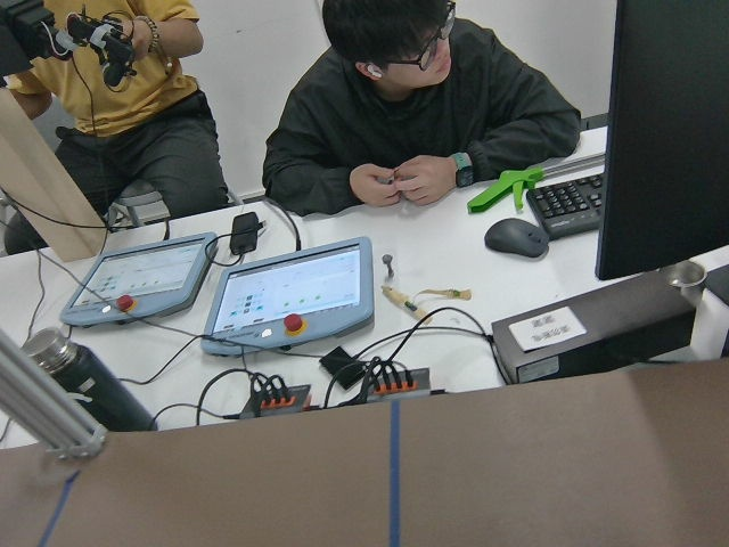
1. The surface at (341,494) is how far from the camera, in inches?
The camera is 20.7 in from the surface at (341,494).
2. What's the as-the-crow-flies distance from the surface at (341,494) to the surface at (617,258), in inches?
Roughly 15.2 in.
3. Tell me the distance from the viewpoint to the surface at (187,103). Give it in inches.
The depth is 60.2 in.
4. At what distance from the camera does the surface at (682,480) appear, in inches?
The depth is 17.7 in.
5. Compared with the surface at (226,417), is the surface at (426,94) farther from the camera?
yes
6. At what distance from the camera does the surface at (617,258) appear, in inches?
22.7 in.
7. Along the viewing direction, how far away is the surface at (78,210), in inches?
The surface at (78,210) sits about 48.6 in away.
